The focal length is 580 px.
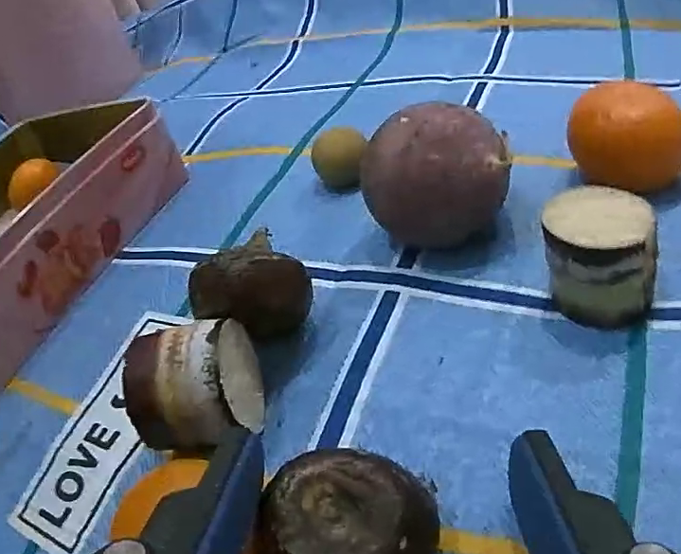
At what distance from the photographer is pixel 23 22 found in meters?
0.40

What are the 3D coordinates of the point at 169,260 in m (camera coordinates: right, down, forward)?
(-0.073, -0.007, 0.240)

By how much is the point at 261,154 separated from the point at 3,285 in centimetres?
14.2

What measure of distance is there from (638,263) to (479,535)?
3.20 inches

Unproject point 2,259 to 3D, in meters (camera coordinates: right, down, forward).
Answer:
(-0.138, -0.008, 0.208)

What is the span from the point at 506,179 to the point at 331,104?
6.40 inches

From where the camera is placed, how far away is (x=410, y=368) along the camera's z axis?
0.531ft

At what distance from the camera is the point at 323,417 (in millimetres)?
157

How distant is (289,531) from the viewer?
0.11 m

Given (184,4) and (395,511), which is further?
(184,4)

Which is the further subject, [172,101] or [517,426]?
[172,101]

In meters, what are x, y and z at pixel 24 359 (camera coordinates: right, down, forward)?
(-0.134, 0.034, 0.218)

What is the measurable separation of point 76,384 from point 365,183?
0.13 meters

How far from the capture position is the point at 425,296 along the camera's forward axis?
0.597 ft

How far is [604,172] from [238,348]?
0.14 meters

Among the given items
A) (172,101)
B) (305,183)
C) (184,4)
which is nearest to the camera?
(305,183)

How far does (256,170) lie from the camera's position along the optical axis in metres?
0.28

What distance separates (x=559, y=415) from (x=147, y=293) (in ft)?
0.54

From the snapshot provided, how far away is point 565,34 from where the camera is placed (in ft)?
1.03

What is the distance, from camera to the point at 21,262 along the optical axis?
0.21 m

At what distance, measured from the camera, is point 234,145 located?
30.8 centimetres

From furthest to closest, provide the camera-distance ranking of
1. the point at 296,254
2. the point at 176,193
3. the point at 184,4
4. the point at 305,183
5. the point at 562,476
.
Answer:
the point at 184,4 → the point at 176,193 → the point at 305,183 → the point at 296,254 → the point at 562,476

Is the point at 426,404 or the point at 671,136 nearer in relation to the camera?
the point at 426,404
